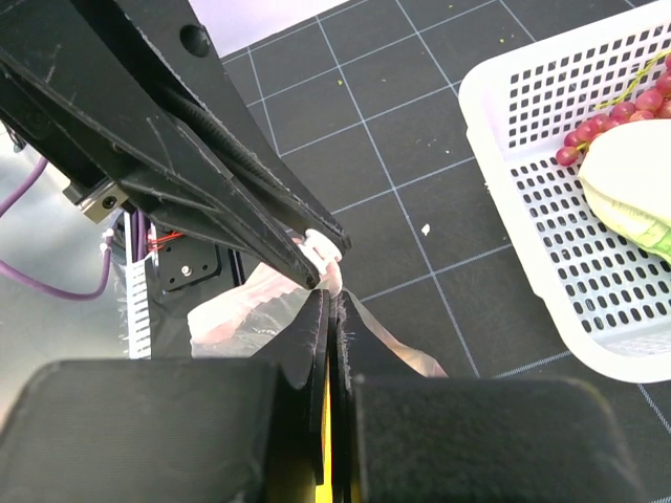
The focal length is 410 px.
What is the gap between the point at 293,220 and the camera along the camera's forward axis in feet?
0.455

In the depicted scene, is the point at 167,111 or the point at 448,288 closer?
the point at 167,111

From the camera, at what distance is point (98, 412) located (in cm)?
3.1

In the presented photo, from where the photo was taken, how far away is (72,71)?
100 millimetres

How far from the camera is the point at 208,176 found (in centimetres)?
12.3

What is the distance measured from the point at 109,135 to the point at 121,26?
1.22 inches

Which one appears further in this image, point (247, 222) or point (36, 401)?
point (247, 222)

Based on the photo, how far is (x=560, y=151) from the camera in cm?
37.8

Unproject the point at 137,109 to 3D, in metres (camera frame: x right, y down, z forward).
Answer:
(-0.055, -0.039, 0.111)

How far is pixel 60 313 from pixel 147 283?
0.120 m

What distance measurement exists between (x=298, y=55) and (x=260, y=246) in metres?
0.498

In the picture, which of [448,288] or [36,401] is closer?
[36,401]

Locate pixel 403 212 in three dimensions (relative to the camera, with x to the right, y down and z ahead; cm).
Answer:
(6.7, -3.9, 41.8)

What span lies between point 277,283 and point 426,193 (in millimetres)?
293

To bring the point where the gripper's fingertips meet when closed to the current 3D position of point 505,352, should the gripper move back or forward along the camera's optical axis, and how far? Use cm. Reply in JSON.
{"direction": "forward", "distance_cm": 19.1}

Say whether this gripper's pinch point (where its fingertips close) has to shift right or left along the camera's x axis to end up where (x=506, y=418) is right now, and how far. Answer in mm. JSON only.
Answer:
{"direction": "right", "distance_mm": 16}

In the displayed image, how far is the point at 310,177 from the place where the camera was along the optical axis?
0.466 metres

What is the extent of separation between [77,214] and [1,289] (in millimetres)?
127

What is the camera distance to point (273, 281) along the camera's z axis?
0.162m

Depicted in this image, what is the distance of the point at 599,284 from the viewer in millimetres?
338

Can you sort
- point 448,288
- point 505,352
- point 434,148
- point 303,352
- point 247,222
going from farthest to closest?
point 434,148, point 448,288, point 505,352, point 247,222, point 303,352

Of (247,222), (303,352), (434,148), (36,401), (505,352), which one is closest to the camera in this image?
(36,401)

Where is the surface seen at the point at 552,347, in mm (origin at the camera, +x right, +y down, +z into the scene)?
(176, 79, 333)

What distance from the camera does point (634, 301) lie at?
12.86 inches

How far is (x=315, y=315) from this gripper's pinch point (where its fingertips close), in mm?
39

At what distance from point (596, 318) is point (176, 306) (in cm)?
39.2

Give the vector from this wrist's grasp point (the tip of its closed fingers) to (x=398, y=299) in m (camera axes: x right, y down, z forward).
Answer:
(0.060, 0.027, 0.233)
